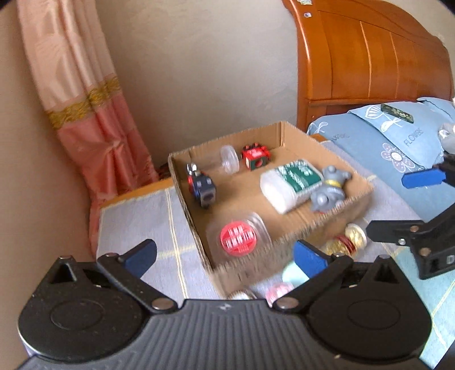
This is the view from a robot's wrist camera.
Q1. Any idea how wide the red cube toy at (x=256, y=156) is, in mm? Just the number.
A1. 55

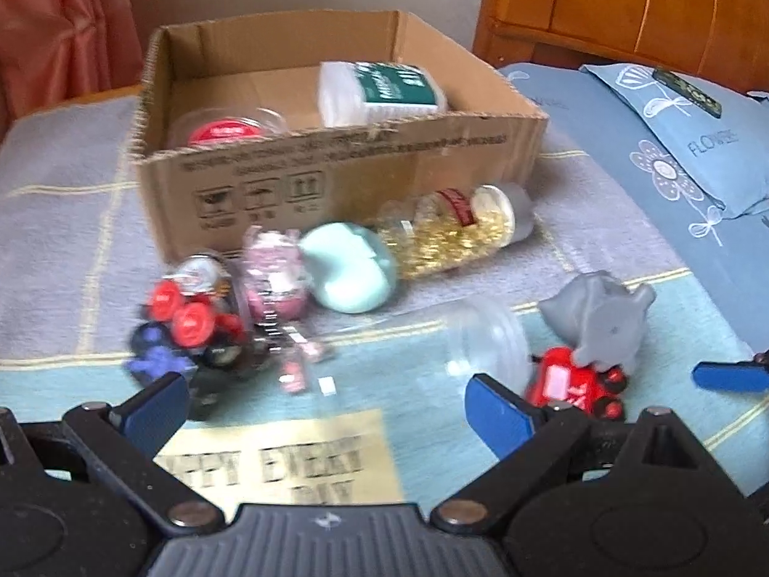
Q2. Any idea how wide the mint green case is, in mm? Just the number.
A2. 48

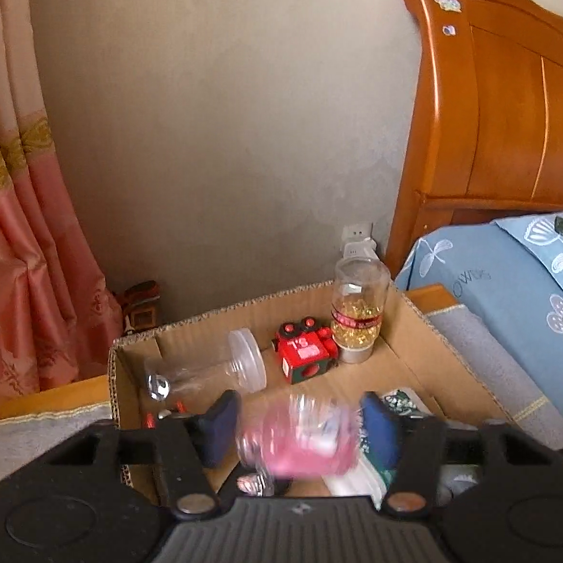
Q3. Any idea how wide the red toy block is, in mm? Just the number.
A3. 51

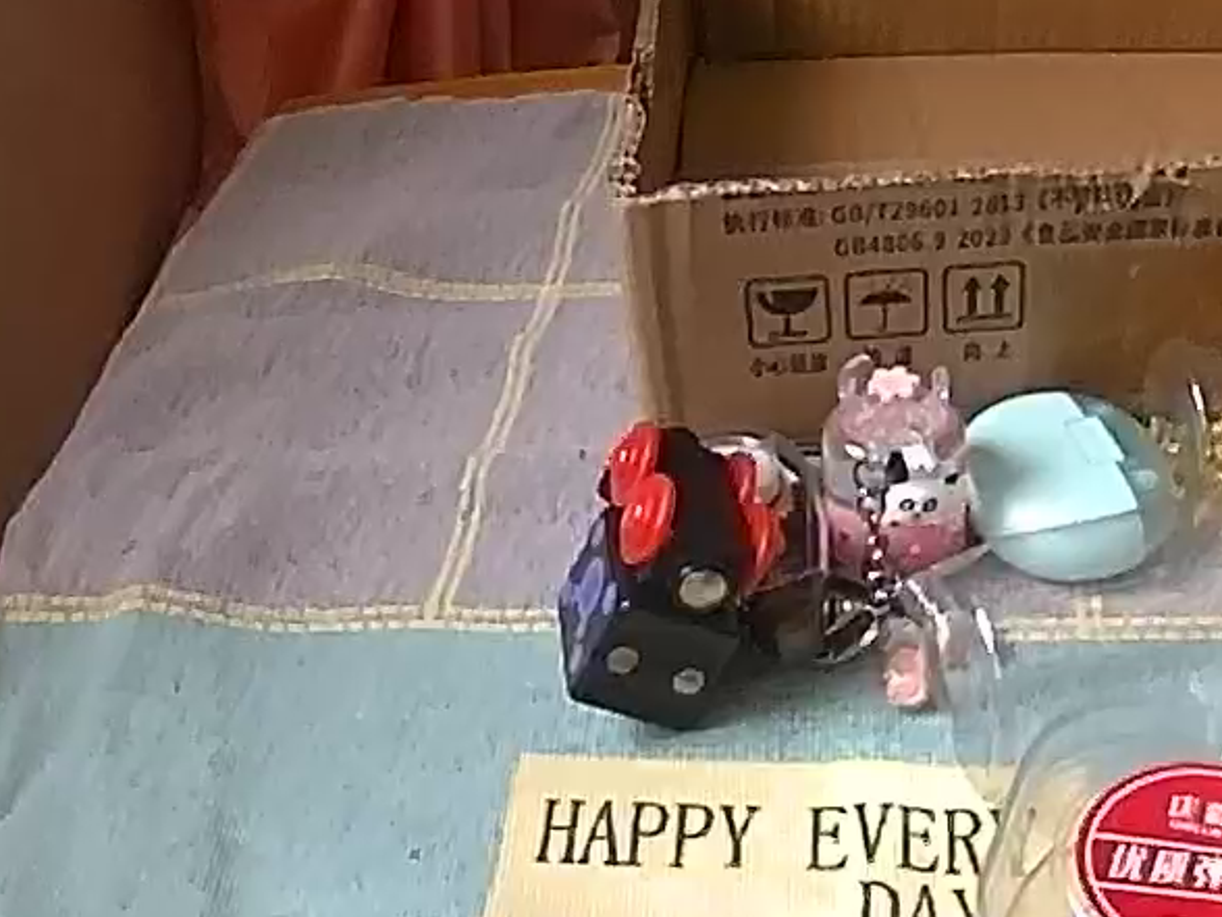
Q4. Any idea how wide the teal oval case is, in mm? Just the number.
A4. 47

